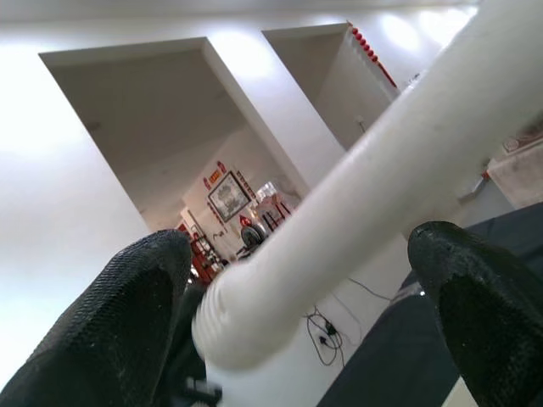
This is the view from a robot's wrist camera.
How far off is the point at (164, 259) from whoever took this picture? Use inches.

3

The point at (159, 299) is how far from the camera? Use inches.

3

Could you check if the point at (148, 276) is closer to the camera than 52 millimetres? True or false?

False.

